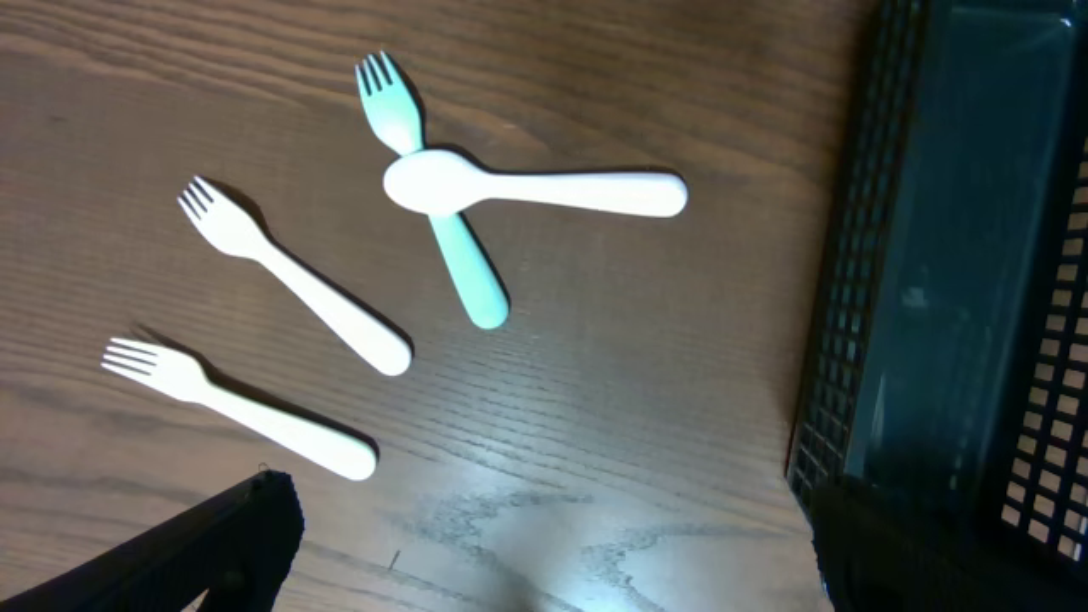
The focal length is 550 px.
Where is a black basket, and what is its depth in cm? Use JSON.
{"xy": [942, 415], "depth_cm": 28.6}
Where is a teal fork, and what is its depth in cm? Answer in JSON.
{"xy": [391, 109], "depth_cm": 28.9}
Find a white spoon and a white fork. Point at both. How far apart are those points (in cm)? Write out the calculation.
White spoon: pixel (436, 184), depth ≈ 29.2 cm
White fork: pixel (228, 228), depth ≈ 30.4 cm
Gap in the image plane ≈ 12.0 cm
Depth gap = 30.4 - 29.2 = 1.2 cm
Total distance = √(gap in the image plane² + depth gap²) = √(12.0² + 1.2²) = 12.1 cm
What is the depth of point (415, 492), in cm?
31.4
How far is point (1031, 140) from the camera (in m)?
0.273
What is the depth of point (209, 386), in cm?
31.3
